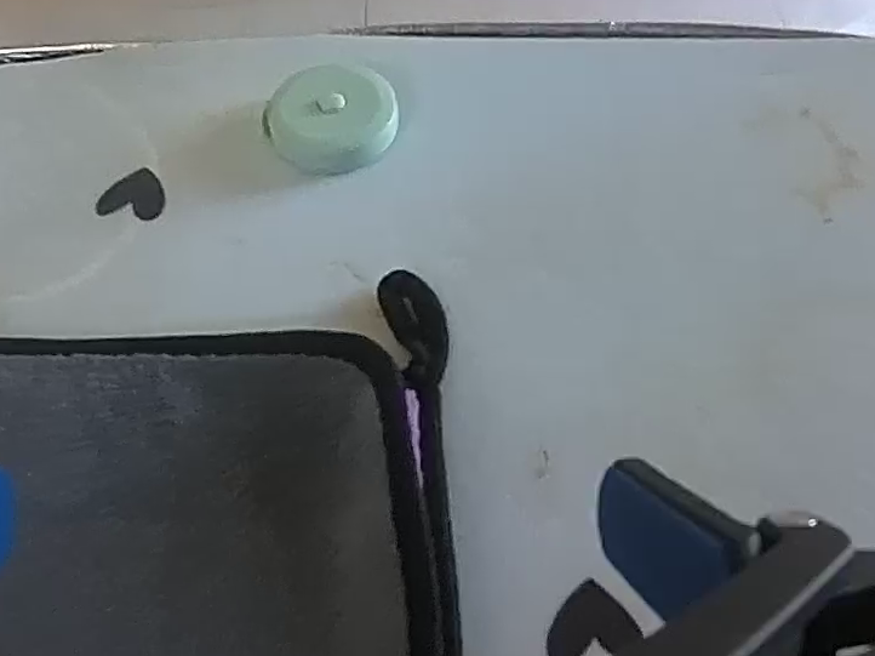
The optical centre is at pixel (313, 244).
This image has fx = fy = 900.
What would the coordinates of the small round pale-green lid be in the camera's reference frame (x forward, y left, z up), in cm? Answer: (33.4, -0.6, 4.7)
